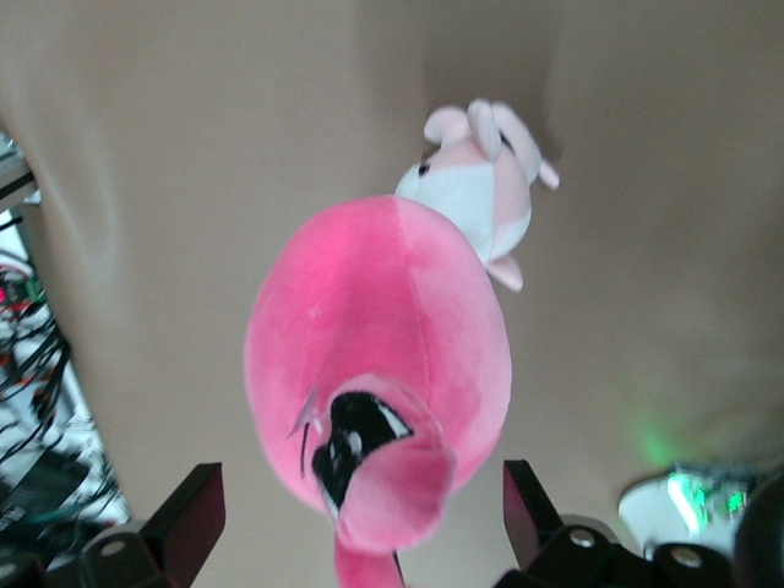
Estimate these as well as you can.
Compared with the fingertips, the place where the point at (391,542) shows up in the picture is lower.
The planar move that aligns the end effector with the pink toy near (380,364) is 0.6 cm to the right and 3.5 cm up.
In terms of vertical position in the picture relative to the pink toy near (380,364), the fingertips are further down.
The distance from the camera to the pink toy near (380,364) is 16.6 cm.
